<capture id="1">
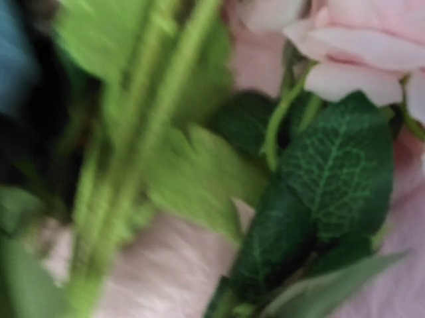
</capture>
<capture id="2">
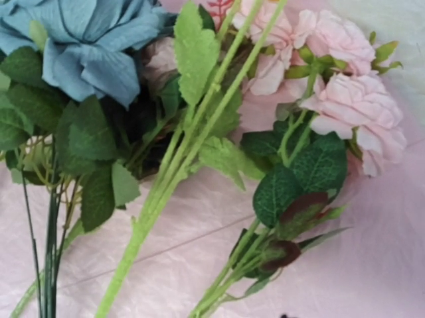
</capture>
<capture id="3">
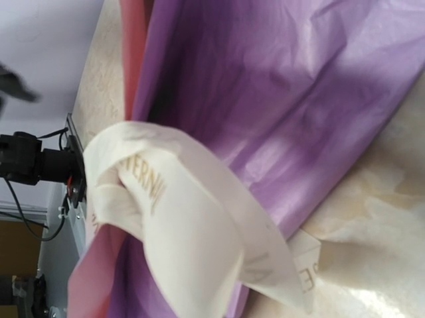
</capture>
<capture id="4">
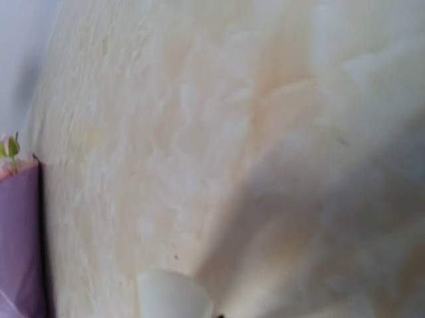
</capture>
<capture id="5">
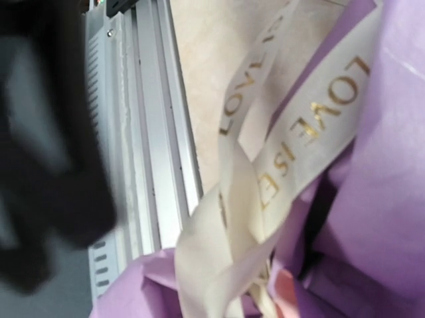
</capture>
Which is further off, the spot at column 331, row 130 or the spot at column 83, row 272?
The spot at column 83, row 272

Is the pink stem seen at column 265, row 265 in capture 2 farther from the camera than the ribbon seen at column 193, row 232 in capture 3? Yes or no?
Yes

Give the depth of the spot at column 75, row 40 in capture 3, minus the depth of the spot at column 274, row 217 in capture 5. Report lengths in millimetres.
623 mm

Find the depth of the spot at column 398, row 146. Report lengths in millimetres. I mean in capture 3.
142 mm

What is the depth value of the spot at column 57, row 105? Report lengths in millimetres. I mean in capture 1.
121 mm

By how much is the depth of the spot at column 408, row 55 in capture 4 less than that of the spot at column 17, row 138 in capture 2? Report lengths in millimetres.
93 mm

